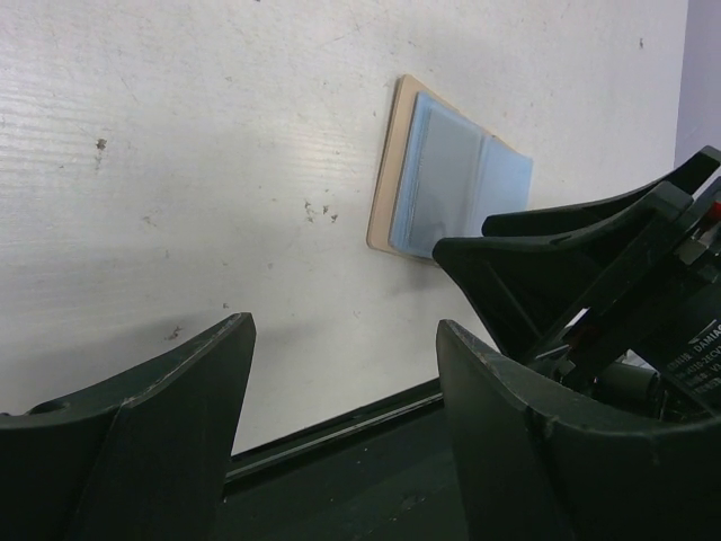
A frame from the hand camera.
**Question:** Quick one: depth of the card holder near column 446, row 179 in centimetres?
**Answer:** 28.8 centimeters.

**Question:** Camera-to-point column 314, row 144 range in centimetres?
**Answer:** 22.6 centimeters.

**Question:** In terms of distance from the camera, does point column 455, row 49 exceed point column 157, row 318? Reply YES or NO.
**Answer:** YES.

**Question:** Straight-line distance, point column 241, row 151 to the card holder near column 446, row 179 in centimetres?
**Answer:** 14.1 centimeters.

**Question:** Point column 550, row 41 or point column 630, row 36: which one is nearer the camera?
**Answer:** Point column 550, row 41.

**Question:** Point column 92, row 114: less than 20 centimeters from camera? Reply YES or NO.
**Answer:** YES.

